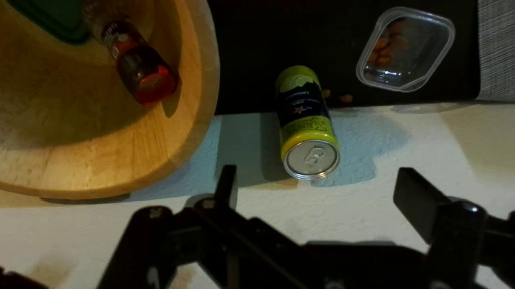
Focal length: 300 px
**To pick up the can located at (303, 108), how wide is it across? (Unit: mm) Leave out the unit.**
50

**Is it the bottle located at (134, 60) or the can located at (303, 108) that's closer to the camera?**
bottle

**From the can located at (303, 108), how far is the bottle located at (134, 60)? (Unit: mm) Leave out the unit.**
161

